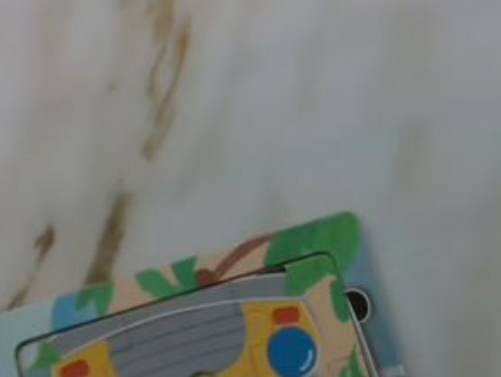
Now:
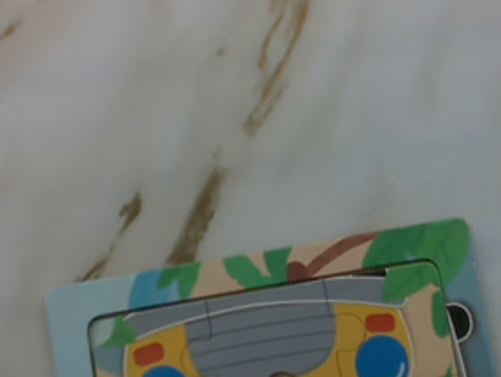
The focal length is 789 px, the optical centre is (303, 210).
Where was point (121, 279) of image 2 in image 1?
[41, 305]
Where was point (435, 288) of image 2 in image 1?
[332, 277]
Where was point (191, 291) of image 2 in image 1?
[108, 308]
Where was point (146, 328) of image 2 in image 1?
[69, 347]
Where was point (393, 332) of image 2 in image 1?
[298, 322]
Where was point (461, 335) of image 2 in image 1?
[361, 317]
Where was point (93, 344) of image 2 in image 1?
[22, 368]
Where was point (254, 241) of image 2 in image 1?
[162, 254]
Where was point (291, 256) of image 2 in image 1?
[198, 265]
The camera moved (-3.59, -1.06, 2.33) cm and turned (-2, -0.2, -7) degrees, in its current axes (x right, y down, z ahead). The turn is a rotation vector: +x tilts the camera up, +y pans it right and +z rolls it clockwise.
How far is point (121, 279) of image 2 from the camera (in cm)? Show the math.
Same point in image 1: (41, 305)
Lens distortion: small
Corrected for the turn = (41, 305) rotated by (2, 0.2, 7) degrees = (37, 245)
Disparity in x = 37 − 121 = -84 px
Pixels from centre = 37 − 303 = -266 px
Depth = (focal length × move right − pixels from centre × move ahead) / disparity = (789 × (-3.59) − (-266) × 2.33) / (-84) = (-2832.51 − (-619.78)) / (-84) = -2212.73 / (-84) = 26.3 cm
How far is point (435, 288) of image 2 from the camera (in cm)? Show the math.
Same point in image 1: (332, 277)
Lens distortion: small
Corrected for the turn = (332, 277) rotated by (2, 0.2, 7) degrees = (328, 253)
Disparity in x = 328 − 435 = -107 px
Pixels from centre = 328 − 303 = 25 px
Depth = (focal length × move right − pixels from centre × move ahead) / disparity = (789 × (-3.59) − 25 × 2.33) / (-107) = (-2832.51 − 58.25) / (-107) = -2890.76 / (-107) = 27.0 cm
